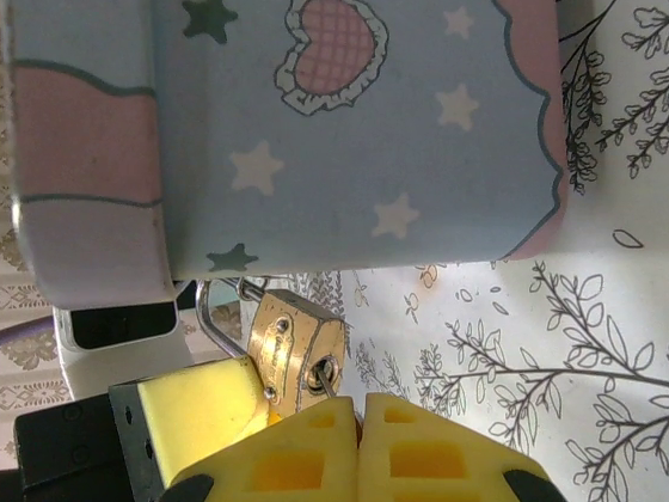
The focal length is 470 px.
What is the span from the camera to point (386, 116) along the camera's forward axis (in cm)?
7.0

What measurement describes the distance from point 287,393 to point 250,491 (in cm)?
5.9

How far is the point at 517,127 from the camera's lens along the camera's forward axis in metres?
0.074

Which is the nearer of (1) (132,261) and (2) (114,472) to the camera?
(1) (132,261)

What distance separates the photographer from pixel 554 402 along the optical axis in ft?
0.301

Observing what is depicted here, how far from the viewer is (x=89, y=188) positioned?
0.062m

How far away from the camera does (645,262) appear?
71mm

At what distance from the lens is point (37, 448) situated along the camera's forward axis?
15.7 cm

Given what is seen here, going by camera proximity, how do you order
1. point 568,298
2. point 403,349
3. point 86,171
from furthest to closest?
point 403,349 > point 568,298 > point 86,171

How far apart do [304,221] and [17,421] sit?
0.147m

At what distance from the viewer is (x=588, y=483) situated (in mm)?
85

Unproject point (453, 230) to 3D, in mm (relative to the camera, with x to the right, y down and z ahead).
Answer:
(20, -3, 76)

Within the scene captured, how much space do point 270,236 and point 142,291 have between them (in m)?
0.021

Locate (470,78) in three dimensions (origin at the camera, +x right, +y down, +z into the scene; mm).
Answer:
(21, -27, 72)

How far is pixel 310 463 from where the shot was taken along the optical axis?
0.072 m

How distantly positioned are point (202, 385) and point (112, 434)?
0.065 metres

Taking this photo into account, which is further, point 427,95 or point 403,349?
point 403,349

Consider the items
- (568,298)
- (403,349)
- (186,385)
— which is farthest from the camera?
(403,349)

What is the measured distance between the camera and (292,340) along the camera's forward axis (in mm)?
122

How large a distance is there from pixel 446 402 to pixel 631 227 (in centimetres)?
7.8

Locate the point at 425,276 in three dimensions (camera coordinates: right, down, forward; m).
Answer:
(0.028, 0.008, 0.141)
